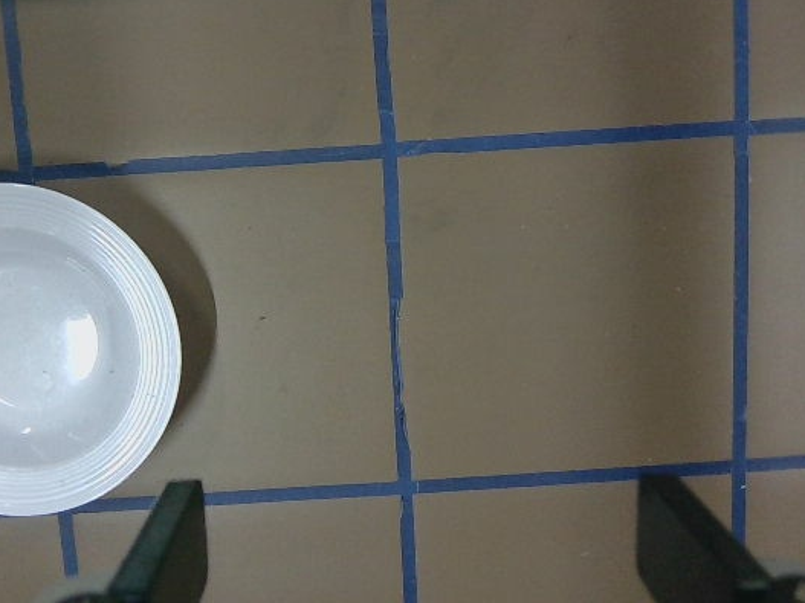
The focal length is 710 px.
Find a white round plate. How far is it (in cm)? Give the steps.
Position in the image: (26, 339)
Edge pixels: (25, 187), (25, 513)
Size in the image = 513 − 187 = 326 px
True size ≈ 22.2 cm
Distance from the camera = focal length × true size ÷ size in the image = 710 × 22.2 ÷ 326 = 48.3 cm
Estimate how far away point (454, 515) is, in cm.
51.6
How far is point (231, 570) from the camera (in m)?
0.521
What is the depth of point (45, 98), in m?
0.477
